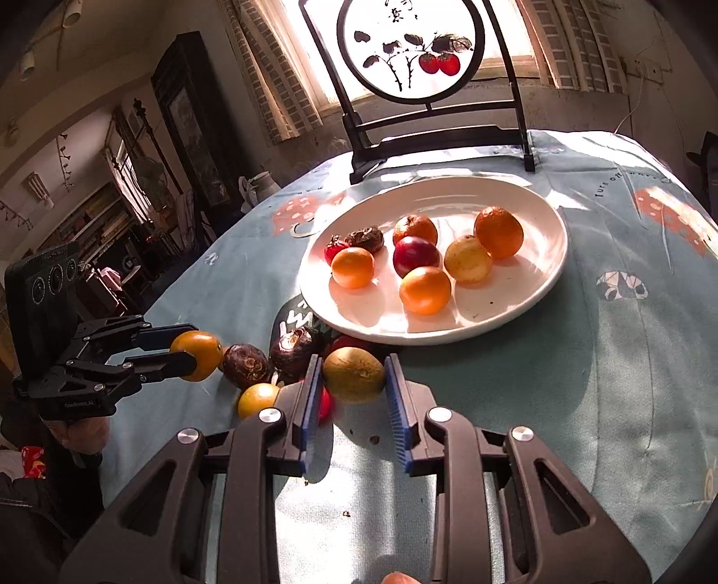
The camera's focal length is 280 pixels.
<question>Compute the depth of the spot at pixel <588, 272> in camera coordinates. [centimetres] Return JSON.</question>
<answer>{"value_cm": 16.6}</answer>
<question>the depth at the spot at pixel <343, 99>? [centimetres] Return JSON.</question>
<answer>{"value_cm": 47.4}</answer>
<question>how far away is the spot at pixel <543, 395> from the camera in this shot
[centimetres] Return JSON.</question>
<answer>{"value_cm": 12.8}</answer>
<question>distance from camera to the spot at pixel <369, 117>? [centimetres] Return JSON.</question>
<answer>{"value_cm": 105.1}</answer>
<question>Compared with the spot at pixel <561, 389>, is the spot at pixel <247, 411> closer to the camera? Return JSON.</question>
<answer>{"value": false}</answer>
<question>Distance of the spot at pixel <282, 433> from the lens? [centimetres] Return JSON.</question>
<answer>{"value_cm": 7.5}</answer>
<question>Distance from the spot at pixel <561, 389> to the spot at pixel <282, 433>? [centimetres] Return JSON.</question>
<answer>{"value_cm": 15.4}</answer>
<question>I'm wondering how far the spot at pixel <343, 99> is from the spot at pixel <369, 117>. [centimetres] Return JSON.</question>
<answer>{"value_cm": 69.2}</answer>
